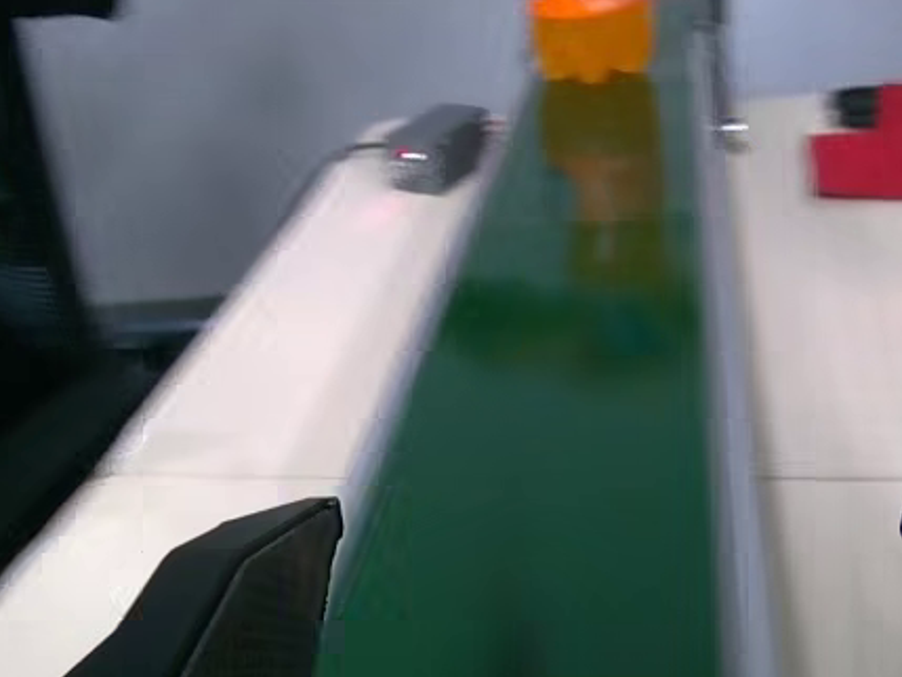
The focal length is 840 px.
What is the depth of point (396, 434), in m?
0.215
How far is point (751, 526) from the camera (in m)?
0.181
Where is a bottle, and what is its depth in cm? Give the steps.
Position in the image: (591, 9)
Endpoints: (530, 15), (652, 15)
Size in the image = 652 − 530 = 122 px
Real size ≈ 6.4 cm
Distance from the camera = focal length × real size ÷ size in the image = 840 × 6.4 ÷ 122 = 44.1 cm
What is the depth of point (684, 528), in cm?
17.8
